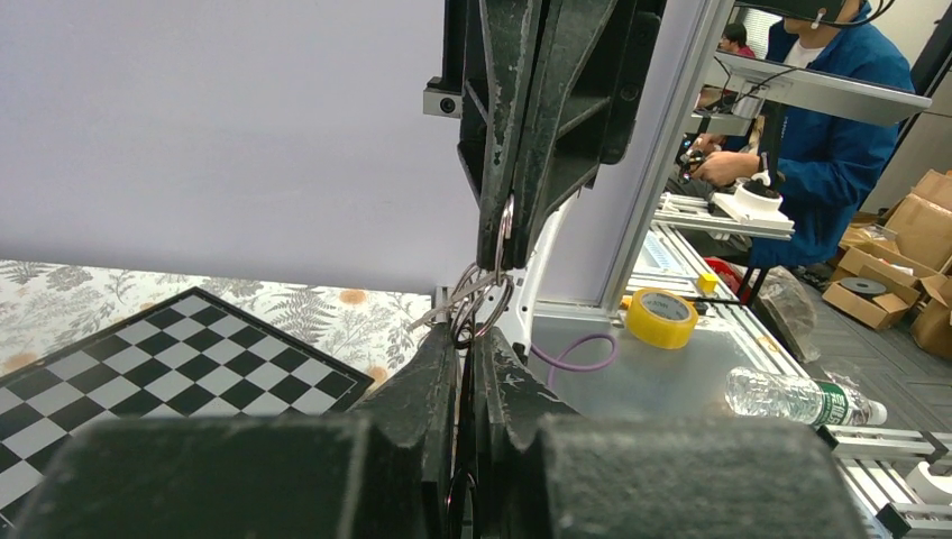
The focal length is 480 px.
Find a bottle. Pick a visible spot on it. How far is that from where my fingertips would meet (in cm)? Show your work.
Where the fingertips would meet: at (471, 335), depth ≈ 14.9 cm
Bottle: at (807, 401), depth ≈ 63.1 cm
Forward = object depth - fingertip depth = 63.1 - 14.9 = 48.2 cm
Right of the fingertips ≈ 43.8 cm
Down from the fingertips ≈ 14.9 cm
Straight-line distance = √(forward² + right² + down²) = √(48.2² + 43.8² + 14.9²) = 66.8 cm
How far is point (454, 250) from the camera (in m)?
0.78
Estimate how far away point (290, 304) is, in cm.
71.6
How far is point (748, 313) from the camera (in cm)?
89.8
